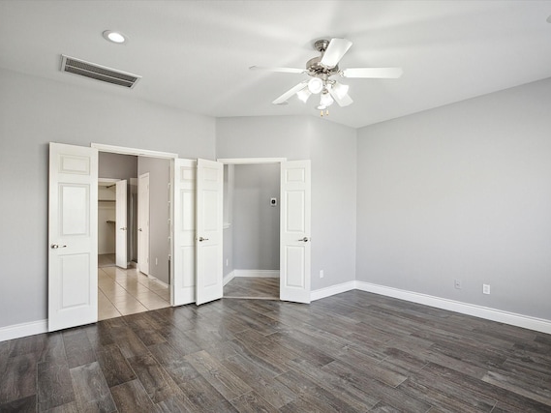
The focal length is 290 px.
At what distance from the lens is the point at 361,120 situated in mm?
4925

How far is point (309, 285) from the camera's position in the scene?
4444 mm

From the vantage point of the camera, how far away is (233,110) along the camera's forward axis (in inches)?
174

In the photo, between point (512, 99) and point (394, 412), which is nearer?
point (394, 412)

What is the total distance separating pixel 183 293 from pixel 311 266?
6.41ft

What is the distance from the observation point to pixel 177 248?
4271mm

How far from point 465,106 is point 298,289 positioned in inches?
137

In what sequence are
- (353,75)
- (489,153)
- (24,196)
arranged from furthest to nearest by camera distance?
(489,153) → (24,196) → (353,75)

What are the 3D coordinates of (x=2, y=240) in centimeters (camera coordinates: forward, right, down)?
(308, -288, 36)

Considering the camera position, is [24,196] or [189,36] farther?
[24,196]

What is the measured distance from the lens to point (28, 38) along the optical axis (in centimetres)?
259

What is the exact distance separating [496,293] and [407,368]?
205cm

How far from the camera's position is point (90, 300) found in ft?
11.6

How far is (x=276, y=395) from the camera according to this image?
7.25 feet

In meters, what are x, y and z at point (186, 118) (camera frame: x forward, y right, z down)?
(4.44, -1.35, -1.34)

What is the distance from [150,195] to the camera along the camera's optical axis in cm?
607

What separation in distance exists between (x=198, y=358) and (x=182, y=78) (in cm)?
299

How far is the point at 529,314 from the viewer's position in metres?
3.51

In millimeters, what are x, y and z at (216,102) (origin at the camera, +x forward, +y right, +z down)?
(4066, -818, -1449)

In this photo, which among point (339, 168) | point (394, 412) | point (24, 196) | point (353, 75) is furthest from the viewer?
point (339, 168)

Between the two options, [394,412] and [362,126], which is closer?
[394,412]

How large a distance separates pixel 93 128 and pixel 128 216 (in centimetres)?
380

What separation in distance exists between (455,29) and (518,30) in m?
0.55
